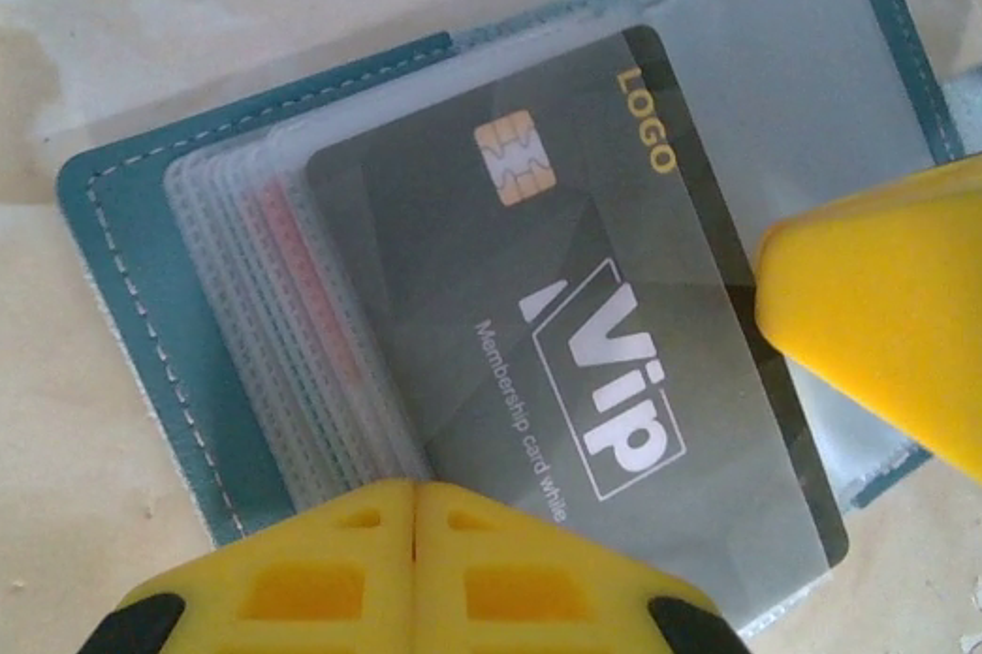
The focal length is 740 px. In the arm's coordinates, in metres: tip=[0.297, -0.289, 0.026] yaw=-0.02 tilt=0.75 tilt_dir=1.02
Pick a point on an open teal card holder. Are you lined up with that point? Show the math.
Open teal card holder: at (130, 254)
Going straight down, the gripper lands at: (376, 504)
Gap right in the picture ~ -0.036 m
Gap up in the picture ~ 0.033 m
Picture right, in the arm's axes = (cos(yaw), sin(yaw)) = (cos(-0.02), sin(-0.02)) = (1.000, -0.020)
Picture up, in the arm's axes = (-sin(yaw), cos(yaw)) = (0.020, 1.000)
Move = gap right * picture right + gap up * picture up = -0.036 * (1.000, -0.020) + 0.033 * (0.020, 1.000) = (-0.035, 0.034) m
Target = tip + move = (0.297, -0.289) + (-0.035, 0.034) = (0.262, -0.255) m
Length of the move = sqrt((-0.035)**2 + 0.034**2) = 0.049 m
Lined up (within 0.02 m)? 0.049 >= 0.02, so no
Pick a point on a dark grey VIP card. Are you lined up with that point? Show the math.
Dark grey VIP card: at (572, 359)
Going straight down, the gripper lands at: (376, 504)
Gap right in the picture ~ 0.020 m
Gap up in the picture ~ 0.020 m
Picture right, in the arm's axes = (cos(yaw), sin(yaw)) = (cos(-0.02), sin(-0.02)) = (1.000, -0.020)
Picture up, in the arm's axes = (-sin(yaw), cos(yaw)) = (0.020, 1.000)
Move = gap right * picture right + gap up * picture up = 0.020 * (1.000, -0.020) + 0.020 * (0.020, 1.000) = (0.020, 0.020) m
Target = tip + move = (0.297, -0.289) + (0.020, 0.020) = (0.317, -0.269) m
Length of the move = sqrt(0.020**2 + 0.020**2) = 0.028 m
Lined up (within 0.02 m)? 0.028 >= 0.02, so no
